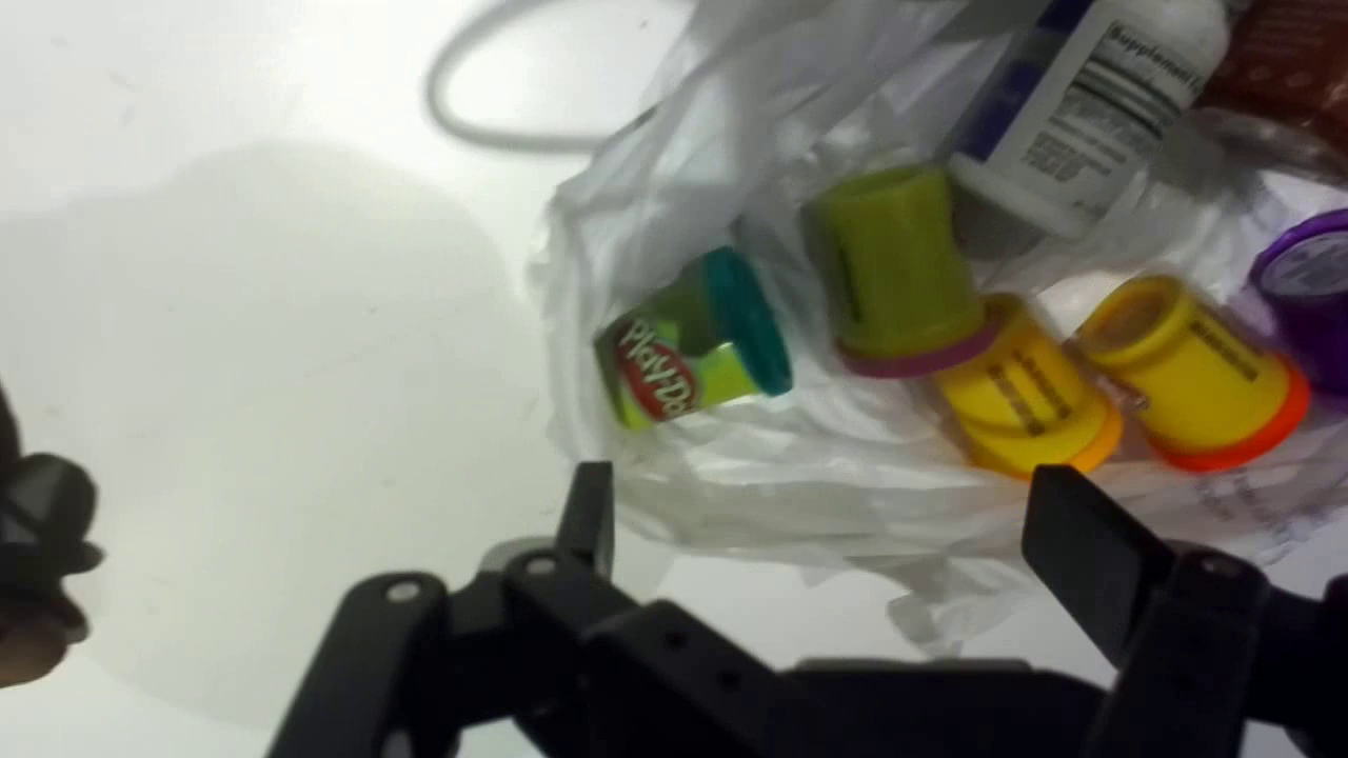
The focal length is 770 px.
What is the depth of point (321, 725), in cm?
8.4
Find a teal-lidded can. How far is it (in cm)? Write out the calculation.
Position in the image: (685, 353)
Opposite edges: (600, 376), (773, 312)
Span in the image = sqrt((773 - 600)^2 + (376 - 312)^2) = 184 px
True span: about 5.7 cm
Depth = focal length * true span / span in the image = 770 * 5.7 / 184 = 23.9 cm
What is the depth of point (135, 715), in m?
0.362
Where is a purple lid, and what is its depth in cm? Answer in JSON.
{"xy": [920, 361], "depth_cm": 22.7}
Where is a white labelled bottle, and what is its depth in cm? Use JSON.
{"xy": [1107, 117], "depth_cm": 20.8}
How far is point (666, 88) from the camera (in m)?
0.238
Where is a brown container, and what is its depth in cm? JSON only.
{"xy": [1300, 73], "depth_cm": 20.5}
